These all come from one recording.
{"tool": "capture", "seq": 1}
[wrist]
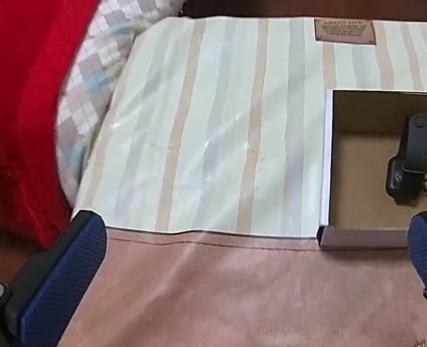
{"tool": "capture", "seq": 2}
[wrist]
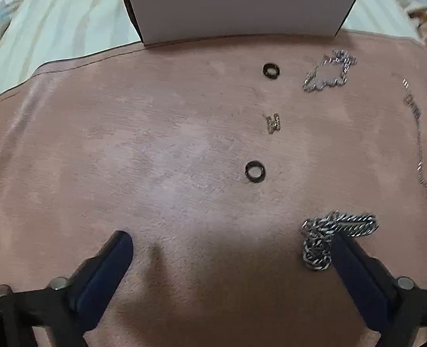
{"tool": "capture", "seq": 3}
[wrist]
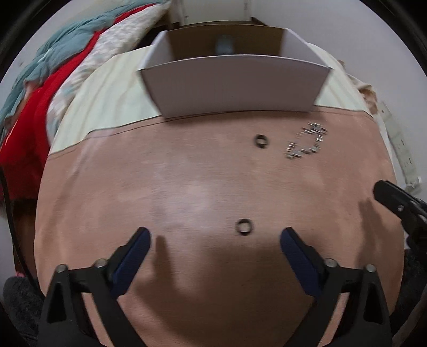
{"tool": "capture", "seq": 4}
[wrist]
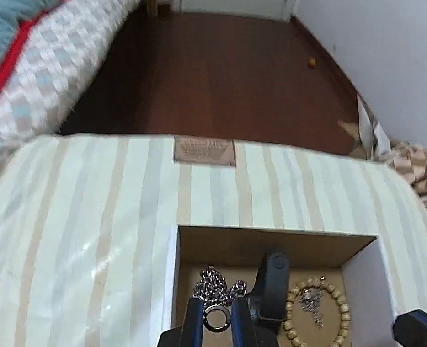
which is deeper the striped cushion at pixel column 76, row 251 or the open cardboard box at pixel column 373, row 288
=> That's the striped cushion.
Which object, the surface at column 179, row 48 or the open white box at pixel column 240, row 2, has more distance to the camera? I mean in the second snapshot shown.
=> The surface at column 179, row 48 is the farther one.
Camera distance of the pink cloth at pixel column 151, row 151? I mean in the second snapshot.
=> 16.0 cm, roughly.
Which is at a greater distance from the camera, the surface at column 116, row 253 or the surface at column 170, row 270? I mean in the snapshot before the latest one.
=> The surface at column 170, row 270 is further.
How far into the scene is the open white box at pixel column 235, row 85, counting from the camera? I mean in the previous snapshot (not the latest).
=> Approximately 13.5 cm.
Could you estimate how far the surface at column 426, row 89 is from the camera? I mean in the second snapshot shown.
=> That's 17.2 cm.
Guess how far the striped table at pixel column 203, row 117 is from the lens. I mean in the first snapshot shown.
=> 39.7 cm.
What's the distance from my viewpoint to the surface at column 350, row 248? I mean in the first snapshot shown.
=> Roughly 31.1 cm from the viewpoint.
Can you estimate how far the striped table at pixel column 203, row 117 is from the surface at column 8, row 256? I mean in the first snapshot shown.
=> My estimate is 80.1 cm.
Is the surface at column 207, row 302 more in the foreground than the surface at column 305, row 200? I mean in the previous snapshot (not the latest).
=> Yes.
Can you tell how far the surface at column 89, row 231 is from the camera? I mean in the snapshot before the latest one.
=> About 13.2 cm.
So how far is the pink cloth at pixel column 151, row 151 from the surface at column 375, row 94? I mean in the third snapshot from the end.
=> My estimate is 19.4 cm.
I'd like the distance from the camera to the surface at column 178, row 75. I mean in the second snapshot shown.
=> It's roughly 17.4 cm from the lens.
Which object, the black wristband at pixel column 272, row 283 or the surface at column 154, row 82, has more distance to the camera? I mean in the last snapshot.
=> The more distant is the surface at column 154, row 82.
